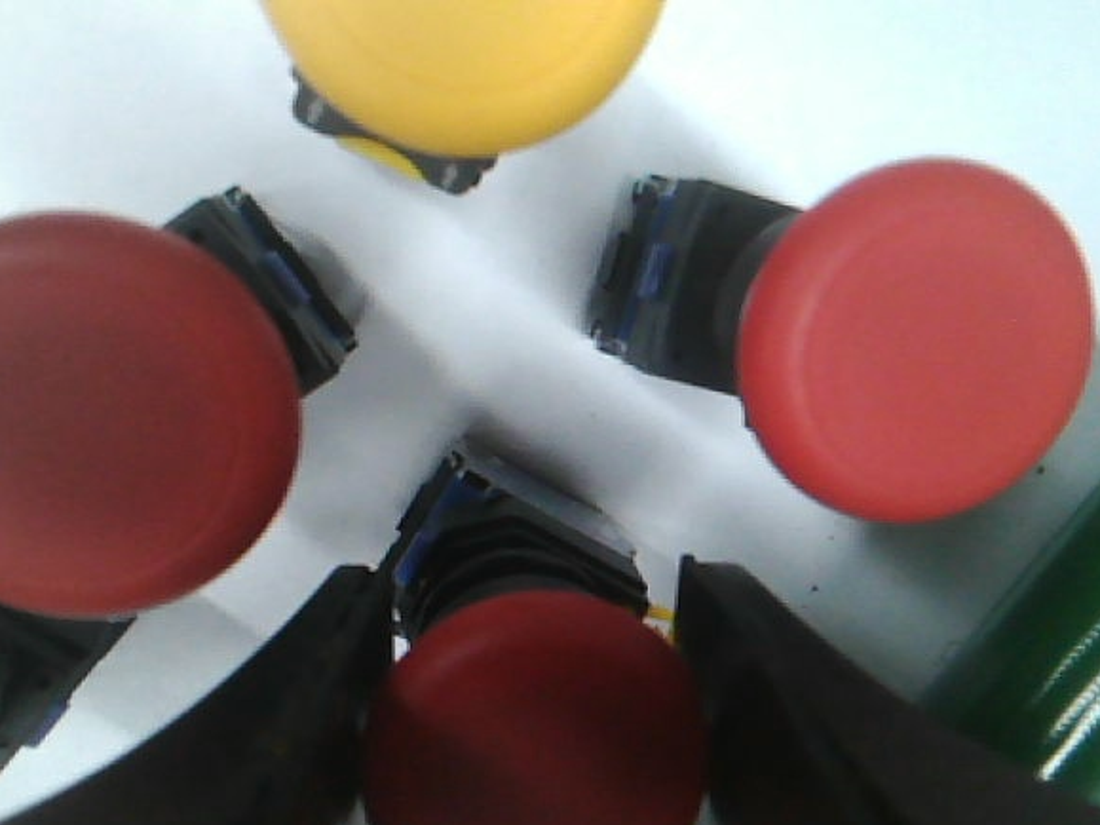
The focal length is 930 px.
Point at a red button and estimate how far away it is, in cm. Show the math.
Position in the image: (109, 388)
Opposite edges: (111, 219), (111, 613)
Span in the image = 613 − 219 = 394 px
Physical span ≈ 3.7 cm
Distance = focal length × physical span / span in the image = 930 × 3.7 / 394 = 8.7 cm
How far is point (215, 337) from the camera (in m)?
0.085
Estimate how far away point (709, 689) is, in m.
0.111
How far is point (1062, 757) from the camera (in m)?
0.118
